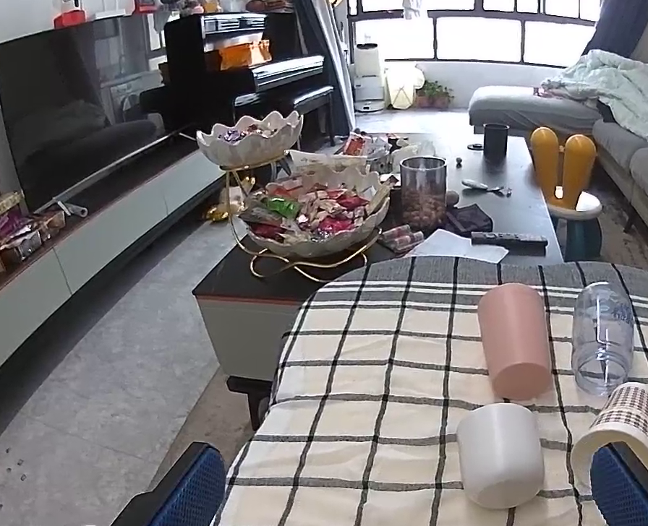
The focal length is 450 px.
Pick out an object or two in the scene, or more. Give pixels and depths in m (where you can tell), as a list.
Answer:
- snack bowl (315, 222): 0.809 m
- plaid paper cup (618, 427): 0.263 m
- white cup (499, 454): 0.282 m
- clear plastic cup (602, 338)
- dark coffee table (486, 206)
- pink cup (513, 342): 0.385 m

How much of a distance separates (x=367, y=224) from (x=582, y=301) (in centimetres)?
41.3

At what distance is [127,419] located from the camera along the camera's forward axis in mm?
1130

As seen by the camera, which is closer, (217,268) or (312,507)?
(312,507)

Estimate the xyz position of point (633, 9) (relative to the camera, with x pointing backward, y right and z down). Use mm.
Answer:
(-2303, 2123, -2015)

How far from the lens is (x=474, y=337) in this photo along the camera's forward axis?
0.482 meters

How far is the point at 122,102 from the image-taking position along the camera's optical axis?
202.8cm

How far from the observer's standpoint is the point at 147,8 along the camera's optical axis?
1.960 metres

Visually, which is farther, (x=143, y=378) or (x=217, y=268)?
(x=143, y=378)

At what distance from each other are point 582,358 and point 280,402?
308 millimetres

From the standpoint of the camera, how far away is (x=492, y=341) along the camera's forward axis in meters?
0.404

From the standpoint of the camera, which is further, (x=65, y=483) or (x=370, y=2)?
(x=370, y=2)

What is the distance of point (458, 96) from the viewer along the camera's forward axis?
4455 mm

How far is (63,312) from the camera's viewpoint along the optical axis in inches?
55.95

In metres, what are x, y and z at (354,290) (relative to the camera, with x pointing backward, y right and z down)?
(-0.599, 0.040, 0.037)

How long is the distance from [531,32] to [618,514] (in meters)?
5.004

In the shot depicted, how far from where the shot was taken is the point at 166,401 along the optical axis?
117.8 centimetres

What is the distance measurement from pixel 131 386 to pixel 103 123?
52.50 inches
